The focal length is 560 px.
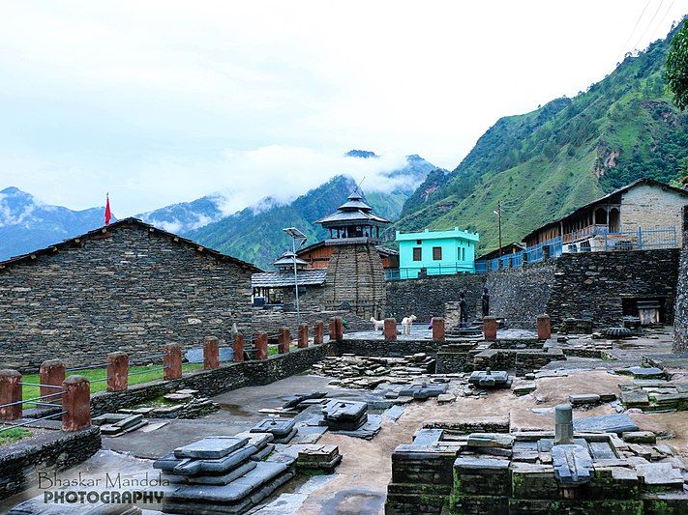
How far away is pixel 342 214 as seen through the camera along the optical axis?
130ft

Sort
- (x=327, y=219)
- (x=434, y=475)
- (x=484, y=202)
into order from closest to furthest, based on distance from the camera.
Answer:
1. (x=434, y=475)
2. (x=327, y=219)
3. (x=484, y=202)

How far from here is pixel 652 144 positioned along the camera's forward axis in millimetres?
60024

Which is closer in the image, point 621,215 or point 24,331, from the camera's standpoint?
point 24,331

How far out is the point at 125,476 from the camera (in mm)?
8439

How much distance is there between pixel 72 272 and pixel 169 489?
14222mm

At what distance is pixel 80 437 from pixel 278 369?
10.0 meters

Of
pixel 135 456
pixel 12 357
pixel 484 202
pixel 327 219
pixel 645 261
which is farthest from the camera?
pixel 484 202

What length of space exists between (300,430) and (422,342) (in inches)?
514

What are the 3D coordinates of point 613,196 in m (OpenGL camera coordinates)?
(15.02, 3.40, -30.92)

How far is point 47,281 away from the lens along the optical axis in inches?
752

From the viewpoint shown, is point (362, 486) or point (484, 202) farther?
point (484, 202)

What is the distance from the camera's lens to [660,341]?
1785cm

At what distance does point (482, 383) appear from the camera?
13298 mm

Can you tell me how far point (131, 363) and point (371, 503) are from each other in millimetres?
14871

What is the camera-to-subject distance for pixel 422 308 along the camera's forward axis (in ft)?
142

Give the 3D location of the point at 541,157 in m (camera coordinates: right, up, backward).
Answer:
(26.30, 13.40, -73.95)

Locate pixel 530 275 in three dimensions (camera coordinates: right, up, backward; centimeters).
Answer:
(954, -94, -2837)

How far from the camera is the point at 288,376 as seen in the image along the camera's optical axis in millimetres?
20073

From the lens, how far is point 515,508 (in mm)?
6039

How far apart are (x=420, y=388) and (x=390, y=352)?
373 inches

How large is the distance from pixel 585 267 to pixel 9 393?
20171 mm

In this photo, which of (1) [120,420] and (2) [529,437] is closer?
(2) [529,437]
